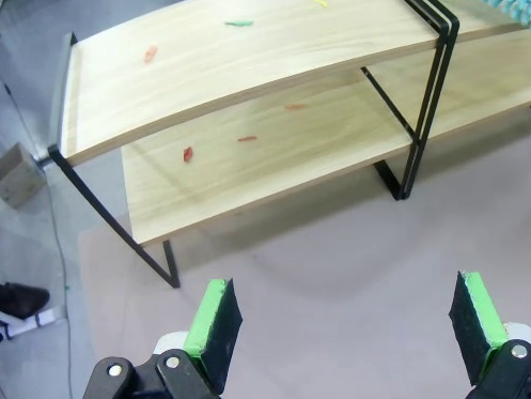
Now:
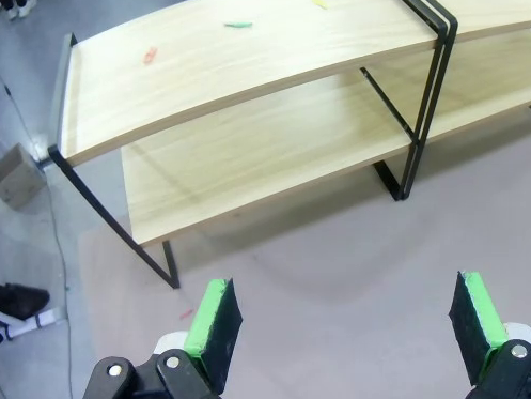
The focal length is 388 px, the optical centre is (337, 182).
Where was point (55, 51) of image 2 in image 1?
[54, 51]
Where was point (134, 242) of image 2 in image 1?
[134, 241]
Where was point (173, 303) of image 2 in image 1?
[173, 302]
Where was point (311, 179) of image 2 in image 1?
[312, 178]
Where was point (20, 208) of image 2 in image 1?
[20, 207]
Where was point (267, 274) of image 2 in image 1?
[267, 274]
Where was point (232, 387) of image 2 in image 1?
[231, 387]
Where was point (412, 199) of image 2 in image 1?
[413, 199]
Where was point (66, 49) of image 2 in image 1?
[66, 49]
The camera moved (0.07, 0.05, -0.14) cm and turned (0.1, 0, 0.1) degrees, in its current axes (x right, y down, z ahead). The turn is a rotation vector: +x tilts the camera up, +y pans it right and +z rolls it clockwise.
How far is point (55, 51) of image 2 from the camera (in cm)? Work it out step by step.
Match in image 1: (54, 51)
Lens distortion: too large to triangulate
Depth ≈ 199.3 cm
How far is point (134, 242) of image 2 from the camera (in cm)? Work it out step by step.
Match in image 1: (134, 241)
Lens distortion: too large to triangulate
Depth ≈ 44.0 cm
